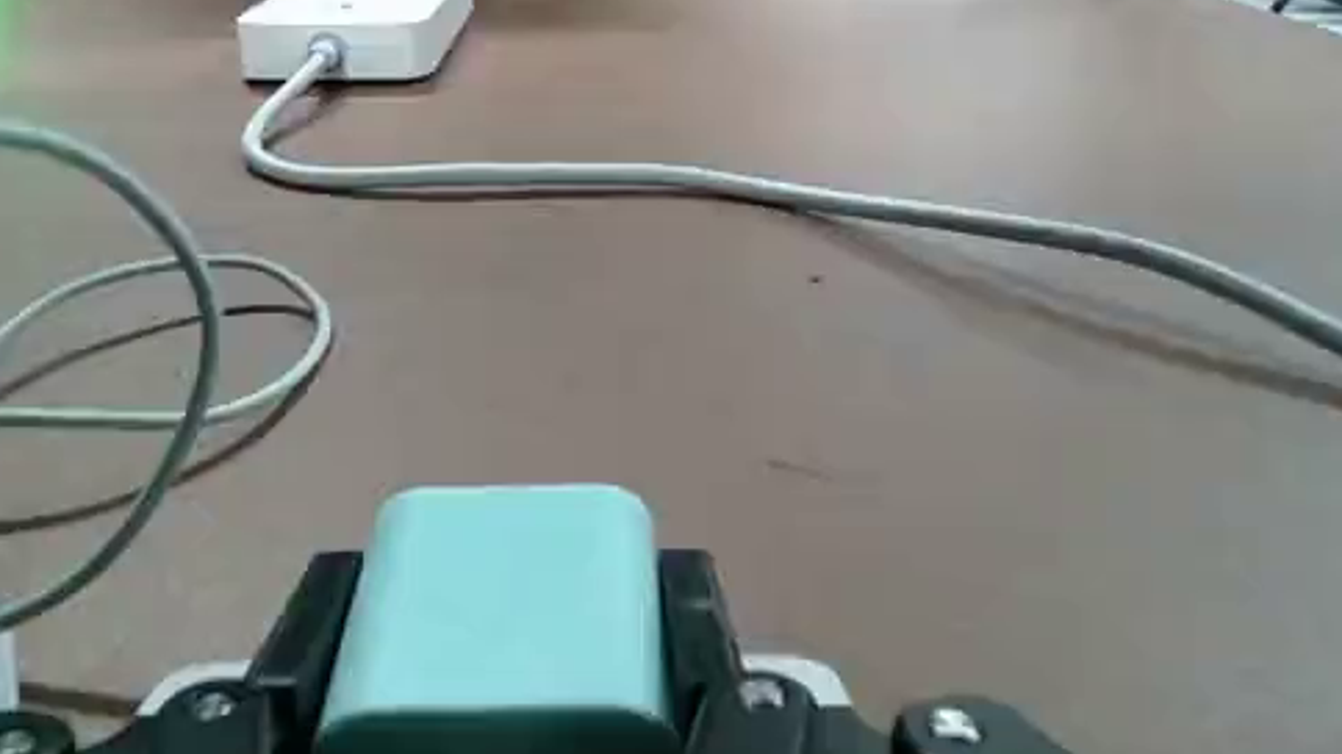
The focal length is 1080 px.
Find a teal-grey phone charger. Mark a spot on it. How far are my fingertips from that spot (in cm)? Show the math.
Where the fingertips would meet: at (518, 597), depth ~ 15.6 cm
Teal-grey phone charger: at (503, 666), depth ~ 11.7 cm
Ahead = object depth - fingertip depth = 11.7 - 15.6 = -3.9 cm
Right of the fingertips ~ 0.0 cm
Down from the fingertips ~ -0.6 cm
Straight-line distance = sqrt(ahead**2 + right**2 + down**2) = sqrt((-3.9)**2 + 0.0**2 + (-0.6)**2) = 3.9 cm
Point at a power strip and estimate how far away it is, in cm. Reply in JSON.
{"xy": [392, 20], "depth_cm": 46.6}
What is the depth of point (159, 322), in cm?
27.0
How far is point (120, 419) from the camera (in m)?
0.225
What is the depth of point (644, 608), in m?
0.126
